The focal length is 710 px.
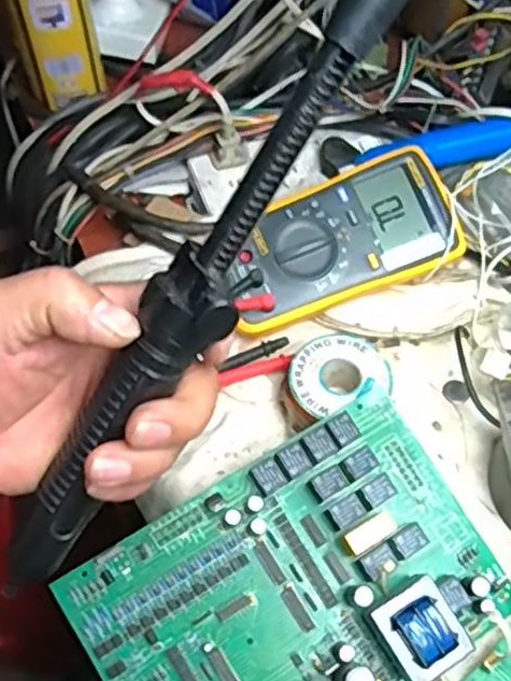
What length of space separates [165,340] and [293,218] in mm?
256

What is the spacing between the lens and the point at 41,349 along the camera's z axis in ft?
0.927

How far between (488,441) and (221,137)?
314mm

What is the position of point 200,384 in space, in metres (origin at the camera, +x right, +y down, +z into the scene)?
(-0.023, 0.019, 0.300)

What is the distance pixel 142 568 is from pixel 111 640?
1.65 inches

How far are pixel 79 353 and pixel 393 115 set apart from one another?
40.2 centimetres

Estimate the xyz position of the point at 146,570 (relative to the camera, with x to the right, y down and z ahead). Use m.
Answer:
(-0.062, 0.131, 0.398)

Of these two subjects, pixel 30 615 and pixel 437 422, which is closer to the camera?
pixel 437 422

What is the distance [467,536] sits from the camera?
416mm

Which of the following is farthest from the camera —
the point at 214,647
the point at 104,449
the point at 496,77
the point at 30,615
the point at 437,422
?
the point at 30,615

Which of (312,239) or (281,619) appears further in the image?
(312,239)

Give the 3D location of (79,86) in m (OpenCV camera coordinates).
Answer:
(-0.150, -0.215, 0.653)

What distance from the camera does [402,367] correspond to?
1.663 feet

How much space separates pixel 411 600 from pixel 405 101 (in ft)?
1.319

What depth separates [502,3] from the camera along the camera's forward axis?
23.45 inches

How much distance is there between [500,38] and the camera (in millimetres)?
613

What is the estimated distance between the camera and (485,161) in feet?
1.870

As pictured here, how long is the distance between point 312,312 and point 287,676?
244 mm

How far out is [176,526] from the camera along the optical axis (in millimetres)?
407

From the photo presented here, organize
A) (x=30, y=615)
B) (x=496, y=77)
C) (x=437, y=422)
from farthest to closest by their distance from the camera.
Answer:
1. (x=30, y=615)
2. (x=496, y=77)
3. (x=437, y=422)

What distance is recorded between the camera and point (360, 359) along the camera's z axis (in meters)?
0.473

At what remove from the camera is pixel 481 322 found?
0.506 m

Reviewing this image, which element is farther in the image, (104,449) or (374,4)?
(104,449)
